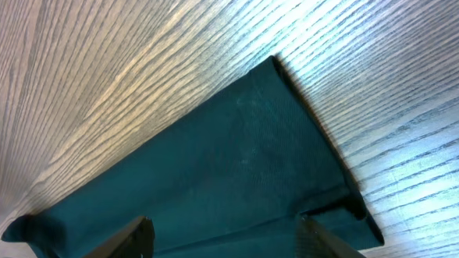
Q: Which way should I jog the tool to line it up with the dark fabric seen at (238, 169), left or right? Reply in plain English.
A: The side of the gripper that the dark fabric seen at (238, 169) is on is the right.
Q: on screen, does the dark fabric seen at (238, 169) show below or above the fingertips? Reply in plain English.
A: In the frame, the dark fabric seen at (238, 169) is above the fingertips.
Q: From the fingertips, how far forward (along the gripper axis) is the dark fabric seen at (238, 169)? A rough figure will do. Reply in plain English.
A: Looking down the gripper's axis, the fingertips are behind the dark fabric seen at (238, 169) by 5 in.
